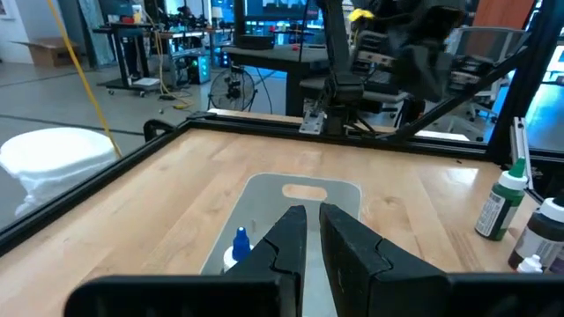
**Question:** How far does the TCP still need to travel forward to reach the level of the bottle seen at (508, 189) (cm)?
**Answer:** About 23.2 cm along the axis.

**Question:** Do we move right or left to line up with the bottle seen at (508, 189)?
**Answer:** For the bottle seen at (508, 189), it's right.

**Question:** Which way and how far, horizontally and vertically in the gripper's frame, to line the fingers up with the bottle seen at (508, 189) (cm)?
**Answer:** In the tool frame, pointing the fingers straight at the bottle seen at (508, 189) calls for a shift of 27.5 cm to the right and 10.1 cm down.

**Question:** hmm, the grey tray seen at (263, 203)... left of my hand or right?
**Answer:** I'd say left.

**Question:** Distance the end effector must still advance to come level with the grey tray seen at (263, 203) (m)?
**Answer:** I'd say 0.241 m.

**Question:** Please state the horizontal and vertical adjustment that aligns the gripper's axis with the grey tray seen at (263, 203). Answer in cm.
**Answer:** You'd move 3.9 cm to the left and 12.6 cm down.

